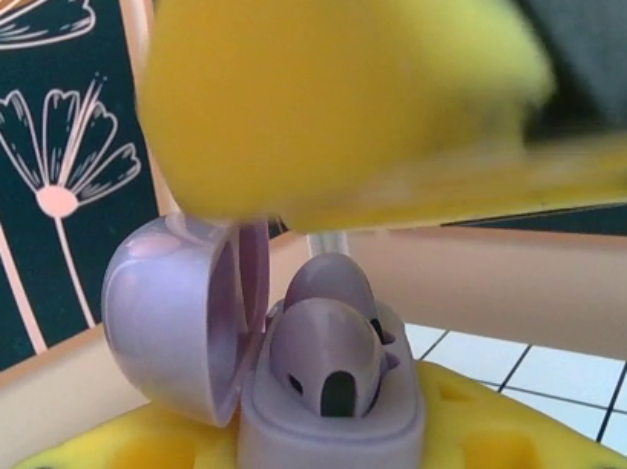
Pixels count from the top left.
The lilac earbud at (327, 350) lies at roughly 0.06 m from the camera.
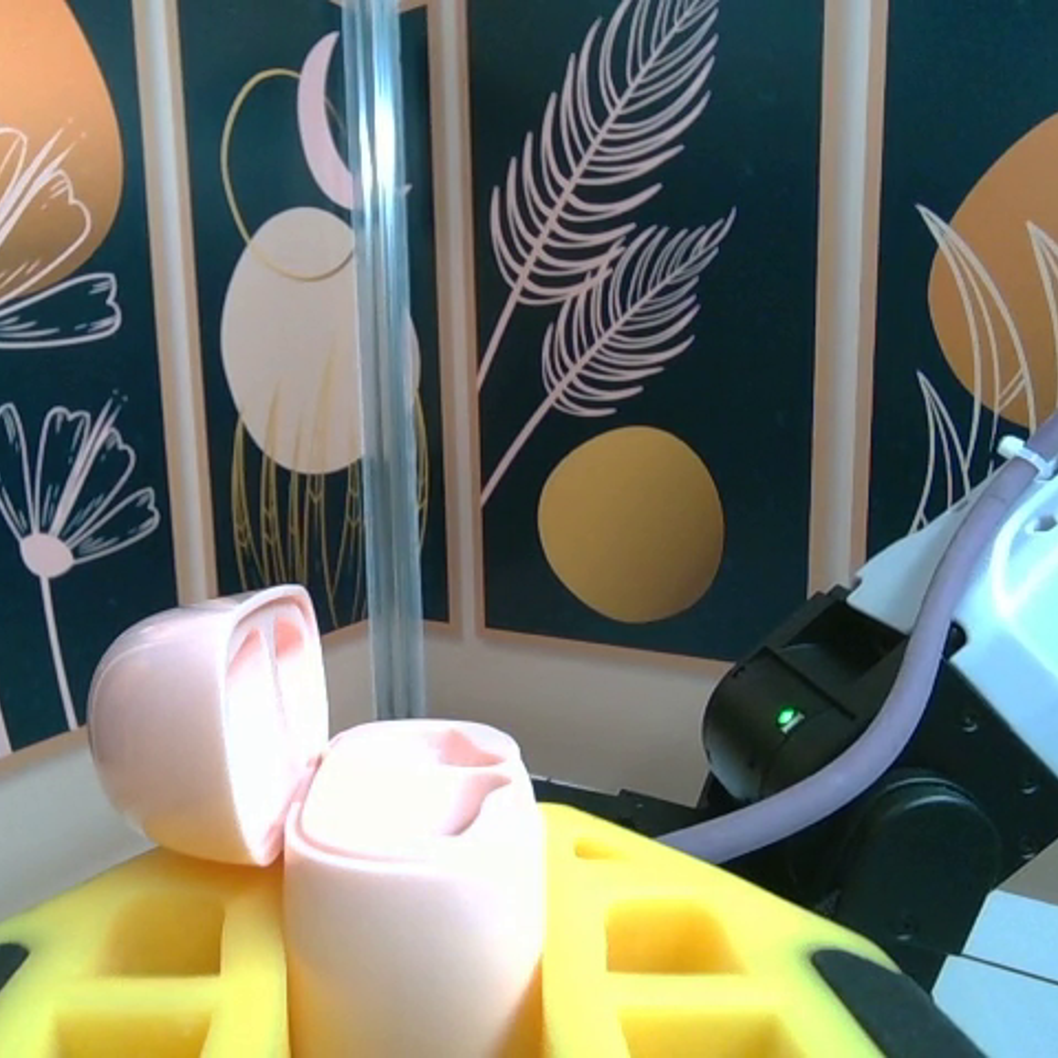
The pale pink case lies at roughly 0.06 m from the camera.
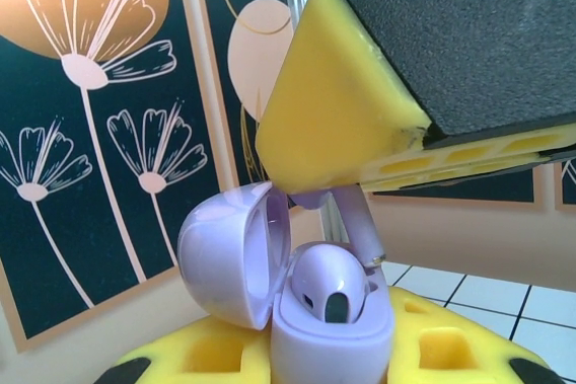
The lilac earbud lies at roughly 0.06 m from the camera.
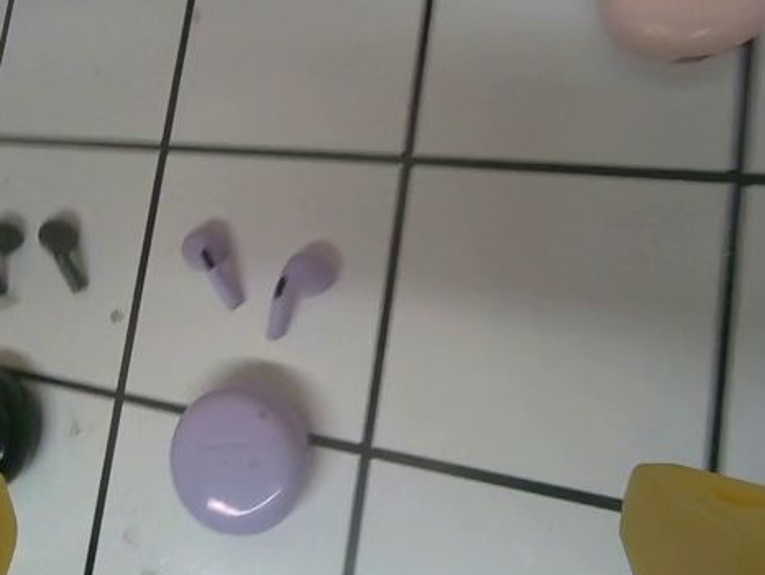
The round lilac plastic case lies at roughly 0.21 m from the camera.
